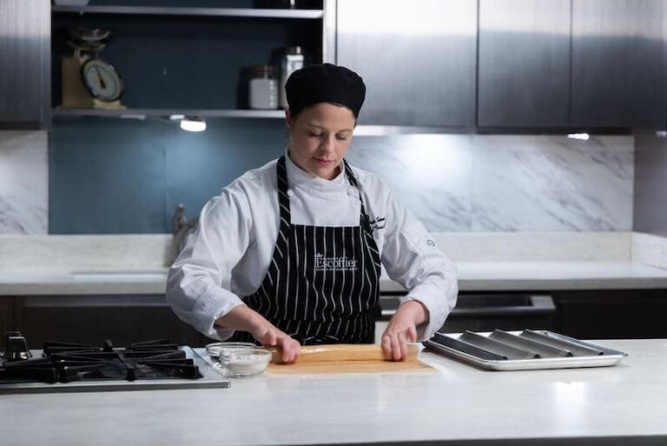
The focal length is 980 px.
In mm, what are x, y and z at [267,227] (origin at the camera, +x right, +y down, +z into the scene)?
(-182, 12, 2693)

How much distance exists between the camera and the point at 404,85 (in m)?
4.23

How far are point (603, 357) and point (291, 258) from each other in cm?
86

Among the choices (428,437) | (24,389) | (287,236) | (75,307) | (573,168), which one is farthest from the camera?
(573,168)

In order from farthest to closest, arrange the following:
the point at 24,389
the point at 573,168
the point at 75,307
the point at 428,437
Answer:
the point at 573,168, the point at 75,307, the point at 24,389, the point at 428,437

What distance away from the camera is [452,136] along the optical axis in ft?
15.4

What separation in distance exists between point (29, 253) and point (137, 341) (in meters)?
0.85

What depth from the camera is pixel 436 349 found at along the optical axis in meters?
2.51

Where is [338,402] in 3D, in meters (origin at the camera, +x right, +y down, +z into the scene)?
(0.01, 0.35, 1.94)

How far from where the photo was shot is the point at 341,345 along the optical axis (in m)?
2.37

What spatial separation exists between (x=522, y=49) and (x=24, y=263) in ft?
7.89

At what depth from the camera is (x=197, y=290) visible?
241 cm

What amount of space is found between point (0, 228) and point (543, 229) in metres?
2.56

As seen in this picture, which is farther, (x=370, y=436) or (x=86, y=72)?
(x=86, y=72)

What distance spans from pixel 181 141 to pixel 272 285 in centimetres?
202

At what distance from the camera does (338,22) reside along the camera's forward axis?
4.18 m

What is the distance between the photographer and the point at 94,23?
441cm

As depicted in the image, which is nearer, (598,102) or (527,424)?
(527,424)

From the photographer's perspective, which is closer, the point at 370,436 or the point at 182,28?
the point at 370,436

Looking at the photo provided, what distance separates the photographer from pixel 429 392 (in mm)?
2037

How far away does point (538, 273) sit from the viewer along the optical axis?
4.30m

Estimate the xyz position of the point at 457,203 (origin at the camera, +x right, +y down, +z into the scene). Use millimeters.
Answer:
(596, -96, 4727)

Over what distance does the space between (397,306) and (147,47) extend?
5.41 ft
